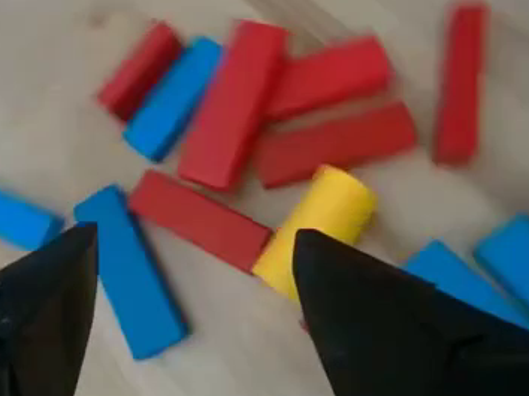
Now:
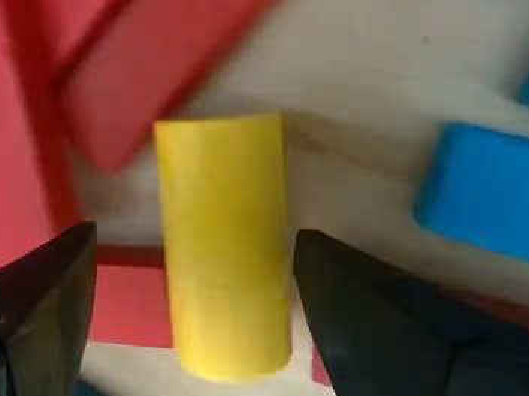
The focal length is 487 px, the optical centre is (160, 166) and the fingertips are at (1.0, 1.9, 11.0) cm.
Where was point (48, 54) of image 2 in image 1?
[267, 108]
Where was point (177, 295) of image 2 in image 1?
[276, 243]
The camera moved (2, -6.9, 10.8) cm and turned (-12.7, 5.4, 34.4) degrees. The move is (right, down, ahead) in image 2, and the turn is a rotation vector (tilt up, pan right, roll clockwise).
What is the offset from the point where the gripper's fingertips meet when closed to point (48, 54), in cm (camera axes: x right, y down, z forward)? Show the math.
In image 1: (267, 108)
Lens distortion: small
Corrected for the turn = (267, 108) rotated by (12.7, -5.4, -34.4) degrees = (141, -39)
Parallax in x = 141 - 48 = 93 px
Pixels from centre = 141 - 160 = -19 px
Depth = (focal length · move right - pixels from centre · move ahead) / parallax = (487 · 2 - (-19) · 10.8) / 93 = (974 - (-205.2)) / 93 = 1179.2 / 93 = 12.7 cm
Right of the camera = (x - centre x) · depth / focal length = (48 - 160) · 12.7 / 487 = -2.9 cm
Down from the camera = (y - centre y) · depth / focal length = (54 - 166) · 12.7 / 487 = -2.9 cm
Offset = (right, down, depth) - fingertips = (-2.9, -2.9, 12.7) - (1.0, 1.9, 11.0) = (-3.9, -4.8, 1.7) cm
Is that point where the fingertips would close? no
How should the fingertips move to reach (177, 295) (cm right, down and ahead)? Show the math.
In image 1: (276, 243)
Lens distortion: small
Corrected for the turn = (276, 243) rotated by (12.7, -5.4, -34.4) degrees = (223, 76)
Parallax in y = 76 - 295 = -219 px
Pixels from centre = 76 - 166 = -90 px
Depth = (focal length · move down - pixels from centre · move ahead) / parallax = (487 · (-6.9) - (-90) · 10.8) / (-219) = (-3360.3 - (-972)) / (-219) = -2388.3 / (-219) = 10.9 cm
Right of the camera = (x - centre x) · depth / focal length = (177 - 160) · 10.9 / 487 = 0.4 cm
Down from the camera = (y - centre y) · depth / focal length = (295 - 166) · 10.9 / 487 = 2.9 cm
Offset = (right, down, depth) - fingertips = (0.4, 2.9, 10.9) - (1.0, 1.9, 11.0) = (-0.6, 1.0, -0.1) cm
Is that point where the fingertips would close? yes
